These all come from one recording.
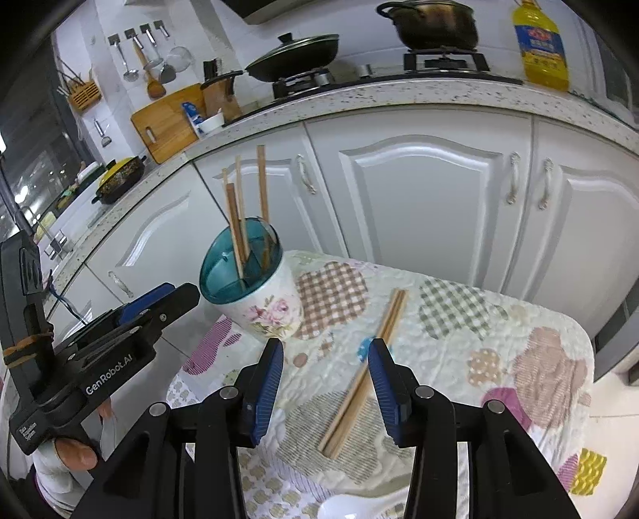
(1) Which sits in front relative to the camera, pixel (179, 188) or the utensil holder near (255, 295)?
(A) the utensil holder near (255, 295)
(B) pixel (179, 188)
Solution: (A) the utensil holder near (255, 295)
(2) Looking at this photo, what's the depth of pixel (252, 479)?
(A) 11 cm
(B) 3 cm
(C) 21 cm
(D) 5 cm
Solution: (C) 21 cm
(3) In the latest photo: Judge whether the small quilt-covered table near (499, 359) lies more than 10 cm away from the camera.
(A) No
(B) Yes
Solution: (B) Yes
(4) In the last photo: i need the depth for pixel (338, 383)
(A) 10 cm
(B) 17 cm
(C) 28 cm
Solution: (C) 28 cm
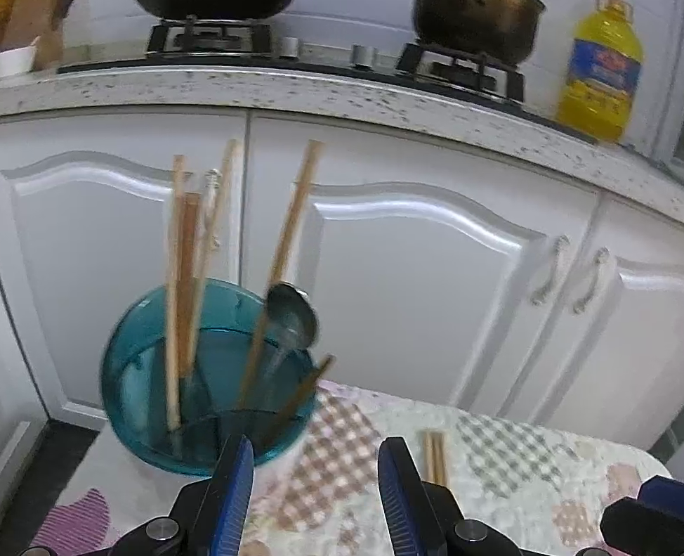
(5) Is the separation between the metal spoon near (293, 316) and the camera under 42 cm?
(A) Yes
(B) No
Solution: (A) Yes
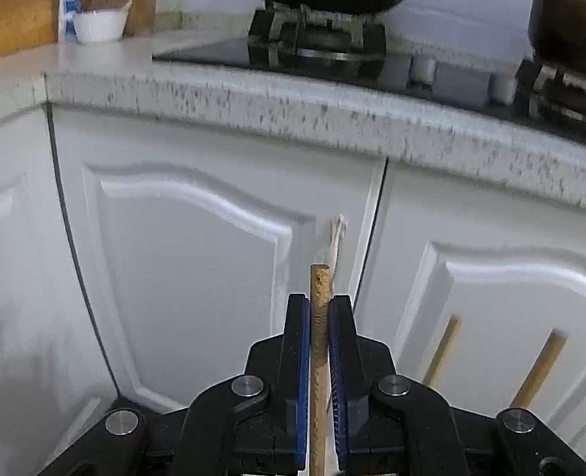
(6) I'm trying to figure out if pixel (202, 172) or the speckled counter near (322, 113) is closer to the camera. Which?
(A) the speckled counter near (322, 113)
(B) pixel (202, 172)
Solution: (A) the speckled counter near (322, 113)
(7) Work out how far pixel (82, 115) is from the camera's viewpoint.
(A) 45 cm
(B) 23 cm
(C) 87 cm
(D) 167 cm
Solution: (A) 45 cm
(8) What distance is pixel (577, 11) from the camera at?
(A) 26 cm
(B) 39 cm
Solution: (B) 39 cm
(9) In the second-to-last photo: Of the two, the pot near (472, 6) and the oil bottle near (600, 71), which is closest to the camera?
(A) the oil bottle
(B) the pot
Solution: (B) the pot
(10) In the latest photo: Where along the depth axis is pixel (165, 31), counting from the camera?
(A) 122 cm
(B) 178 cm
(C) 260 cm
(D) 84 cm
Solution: (D) 84 cm
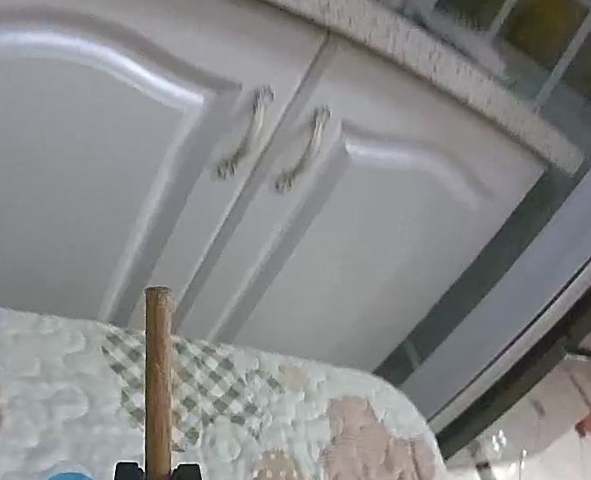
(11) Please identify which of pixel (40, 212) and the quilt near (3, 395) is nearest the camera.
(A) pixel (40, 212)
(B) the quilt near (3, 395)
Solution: (B) the quilt near (3, 395)
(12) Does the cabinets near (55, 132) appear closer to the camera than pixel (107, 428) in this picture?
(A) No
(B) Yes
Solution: (A) No
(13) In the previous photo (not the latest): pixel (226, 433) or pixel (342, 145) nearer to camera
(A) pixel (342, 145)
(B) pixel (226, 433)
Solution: (B) pixel (226, 433)
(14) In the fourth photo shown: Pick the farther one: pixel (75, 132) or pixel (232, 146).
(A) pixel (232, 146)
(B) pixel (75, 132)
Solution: (A) pixel (232, 146)
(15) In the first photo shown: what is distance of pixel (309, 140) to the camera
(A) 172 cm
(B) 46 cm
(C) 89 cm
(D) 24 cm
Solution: (B) 46 cm
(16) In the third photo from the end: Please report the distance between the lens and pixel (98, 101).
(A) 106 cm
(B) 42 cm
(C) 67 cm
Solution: (B) 42 cm
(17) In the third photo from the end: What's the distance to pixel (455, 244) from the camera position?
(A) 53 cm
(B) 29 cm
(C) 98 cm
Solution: (A) 53 cm
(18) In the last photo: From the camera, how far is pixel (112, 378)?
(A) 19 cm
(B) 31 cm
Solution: (B) 31 cm
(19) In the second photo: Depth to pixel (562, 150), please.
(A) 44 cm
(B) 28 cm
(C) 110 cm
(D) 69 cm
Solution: (A) 44 cm
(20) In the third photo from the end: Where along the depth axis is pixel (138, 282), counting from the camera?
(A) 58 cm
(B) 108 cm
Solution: (A) 58 cm
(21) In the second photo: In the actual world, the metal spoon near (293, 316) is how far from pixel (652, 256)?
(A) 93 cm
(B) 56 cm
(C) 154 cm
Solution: (B) 56 cm
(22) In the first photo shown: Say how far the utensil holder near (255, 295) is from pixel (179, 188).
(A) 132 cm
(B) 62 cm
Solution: (B) 62 cm
